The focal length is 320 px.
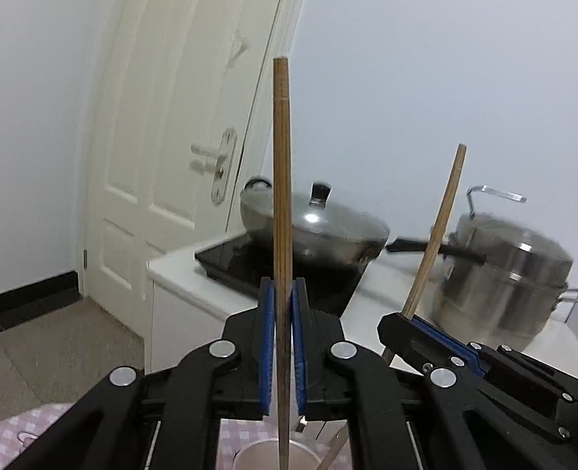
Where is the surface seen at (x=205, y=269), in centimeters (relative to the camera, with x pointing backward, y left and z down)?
(-55.8, 14.9, 6.2)

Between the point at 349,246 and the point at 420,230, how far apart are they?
375 millimetres

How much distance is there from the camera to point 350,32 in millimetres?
768

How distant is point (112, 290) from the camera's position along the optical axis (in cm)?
138.9

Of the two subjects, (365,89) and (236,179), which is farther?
(236,179)

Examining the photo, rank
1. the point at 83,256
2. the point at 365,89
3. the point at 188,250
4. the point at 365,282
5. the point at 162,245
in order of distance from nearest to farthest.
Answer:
the point at 188,250
the point at 365,282
the point at 365,89
the point at 162,245
the point at 83,256

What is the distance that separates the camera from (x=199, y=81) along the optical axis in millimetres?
981

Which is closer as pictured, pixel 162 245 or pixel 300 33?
pixel 300 33

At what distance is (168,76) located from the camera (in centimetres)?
102.8

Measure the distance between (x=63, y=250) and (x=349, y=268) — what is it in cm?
151.3

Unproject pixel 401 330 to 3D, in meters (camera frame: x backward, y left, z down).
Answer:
(-0.148, -0.056, 0.048)

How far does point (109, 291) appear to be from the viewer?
55.17 inches

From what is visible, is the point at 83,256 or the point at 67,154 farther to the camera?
the point at 83,256

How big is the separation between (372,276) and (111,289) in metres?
1.248

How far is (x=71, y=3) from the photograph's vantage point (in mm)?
876

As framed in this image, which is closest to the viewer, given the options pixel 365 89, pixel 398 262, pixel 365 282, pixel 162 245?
pixel 365 282

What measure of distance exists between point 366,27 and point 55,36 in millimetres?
1260

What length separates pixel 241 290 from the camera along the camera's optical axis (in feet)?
1.786

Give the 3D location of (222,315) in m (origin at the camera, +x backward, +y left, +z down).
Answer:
(-0.497, 0.105, 0.130)

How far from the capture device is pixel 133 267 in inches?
50.68

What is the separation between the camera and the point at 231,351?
0.080m

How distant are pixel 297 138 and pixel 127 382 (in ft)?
2.922

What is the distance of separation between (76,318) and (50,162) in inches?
30.19
